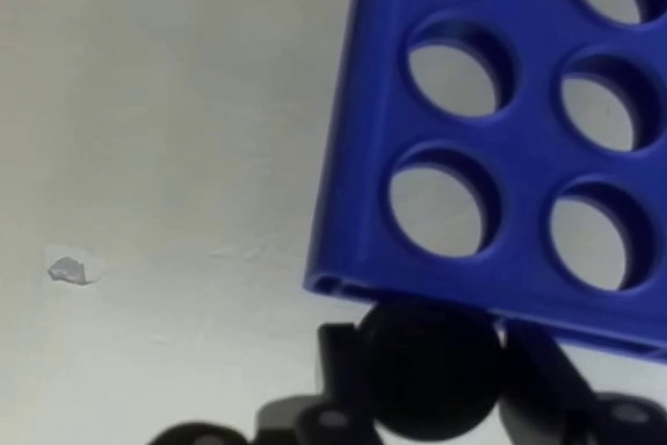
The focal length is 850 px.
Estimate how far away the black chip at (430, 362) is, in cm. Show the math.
Physical size ≈ 2.7 cm
Edge pixels: (430, 304), (430, 442)
Apparent size = 442 - 304 = 138 px
Depth = focal length · physical size / apparent size = 850 · 2.7 / 138 = 16.6 cm
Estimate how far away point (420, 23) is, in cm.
18.3
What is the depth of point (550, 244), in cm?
17.5
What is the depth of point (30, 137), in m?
0.30
